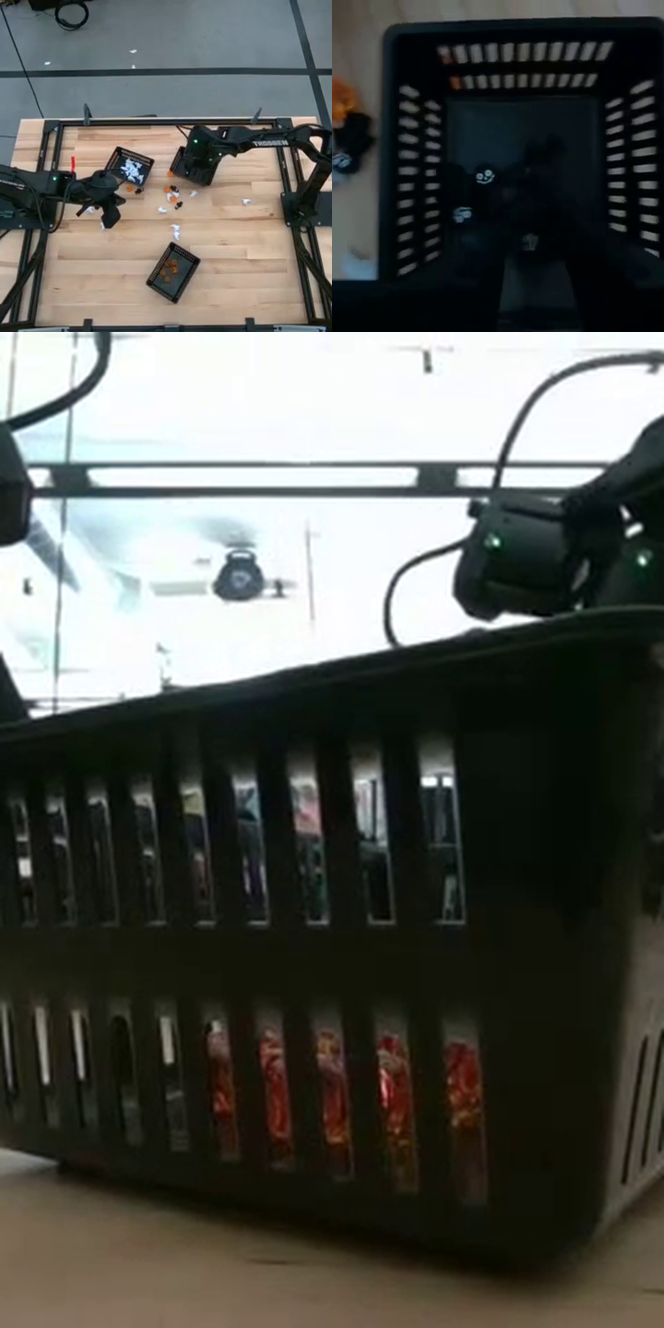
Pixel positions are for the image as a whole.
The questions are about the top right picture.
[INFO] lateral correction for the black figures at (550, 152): Right.
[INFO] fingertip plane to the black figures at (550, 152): 6 centimeters.
